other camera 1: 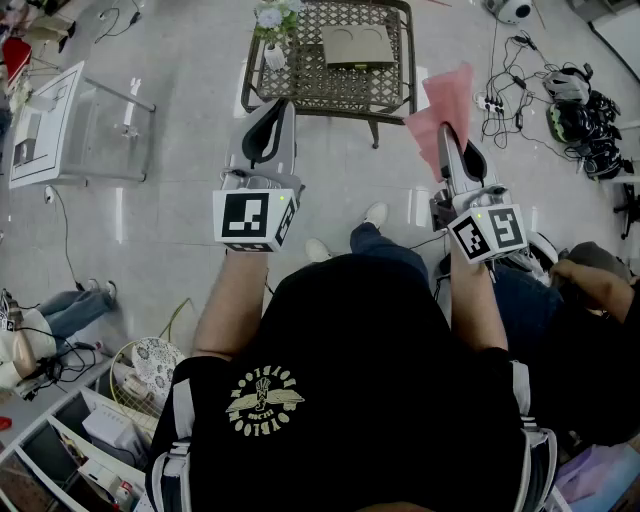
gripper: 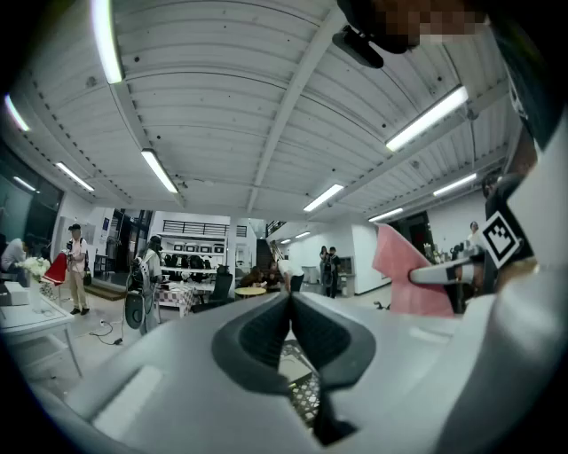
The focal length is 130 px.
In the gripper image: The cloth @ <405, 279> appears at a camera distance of 0.2 m.
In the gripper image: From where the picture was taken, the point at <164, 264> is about 3.0 m away.
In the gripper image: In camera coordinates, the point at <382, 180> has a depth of 2.7 m.
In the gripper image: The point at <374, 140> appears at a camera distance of 1.6 m.
